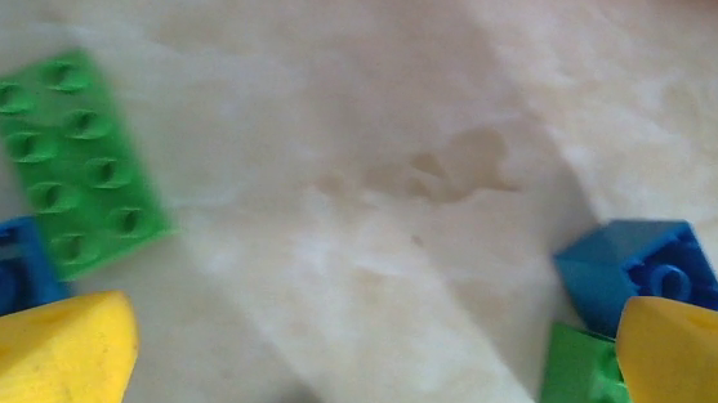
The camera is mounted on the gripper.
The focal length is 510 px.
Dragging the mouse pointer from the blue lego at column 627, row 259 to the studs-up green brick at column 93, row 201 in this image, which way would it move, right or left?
left
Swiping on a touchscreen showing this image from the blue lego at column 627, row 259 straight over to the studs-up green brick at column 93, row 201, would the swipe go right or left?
left
